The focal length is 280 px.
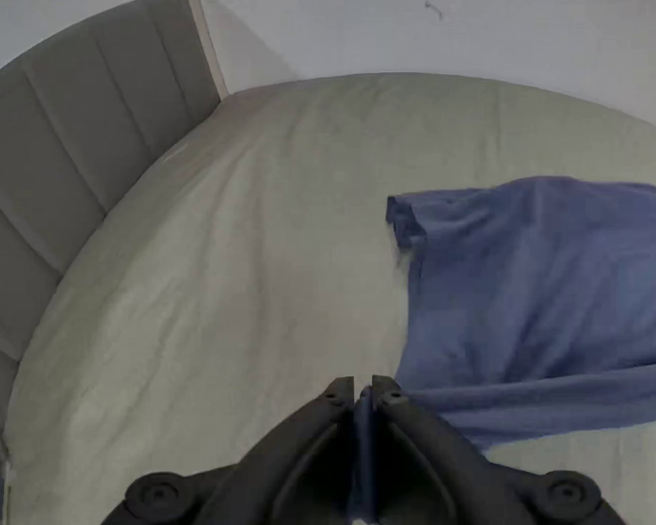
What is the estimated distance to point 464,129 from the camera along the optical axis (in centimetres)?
36.2

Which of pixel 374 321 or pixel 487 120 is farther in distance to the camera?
pixel 487 120

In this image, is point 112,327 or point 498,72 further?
point 498,72

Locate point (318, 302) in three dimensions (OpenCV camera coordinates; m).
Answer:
(-0.008, 0.032, 0.233)

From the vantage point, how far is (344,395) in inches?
3.68

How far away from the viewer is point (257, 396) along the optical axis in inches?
7.59

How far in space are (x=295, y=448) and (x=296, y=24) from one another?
0.83m

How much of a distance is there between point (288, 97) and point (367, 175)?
43.5 centimetres

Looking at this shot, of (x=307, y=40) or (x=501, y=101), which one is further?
(x=307, y=40)

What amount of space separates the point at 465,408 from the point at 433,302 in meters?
0.08

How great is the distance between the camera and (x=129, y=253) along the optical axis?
0.36 m

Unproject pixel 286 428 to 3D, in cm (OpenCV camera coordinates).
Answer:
(-1.3, 4.9, 7.5)

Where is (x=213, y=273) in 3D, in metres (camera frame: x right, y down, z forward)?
(-0.119, 0.011, 0.283)

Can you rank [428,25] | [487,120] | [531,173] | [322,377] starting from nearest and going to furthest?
[322,377] < [531,173] < [487,120] < [428,25]

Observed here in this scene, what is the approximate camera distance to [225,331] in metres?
0.23

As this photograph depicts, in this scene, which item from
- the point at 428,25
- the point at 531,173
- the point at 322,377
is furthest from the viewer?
the point at 428,25

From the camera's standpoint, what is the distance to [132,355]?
243 mm

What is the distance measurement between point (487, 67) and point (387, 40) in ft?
0.85

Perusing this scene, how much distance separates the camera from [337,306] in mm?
226

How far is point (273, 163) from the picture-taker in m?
0.40

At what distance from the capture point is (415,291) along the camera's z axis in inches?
8.21

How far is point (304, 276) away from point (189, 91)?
0.65 m
